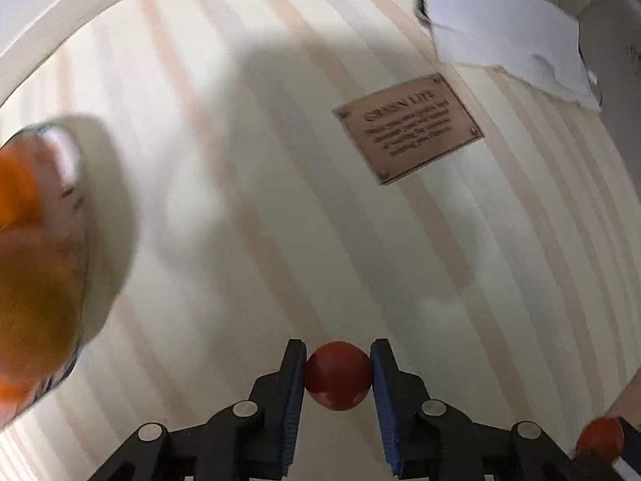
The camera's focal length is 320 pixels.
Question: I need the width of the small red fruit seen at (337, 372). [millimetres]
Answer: About 24 mm

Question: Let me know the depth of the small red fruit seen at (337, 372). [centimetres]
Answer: About 10 cm

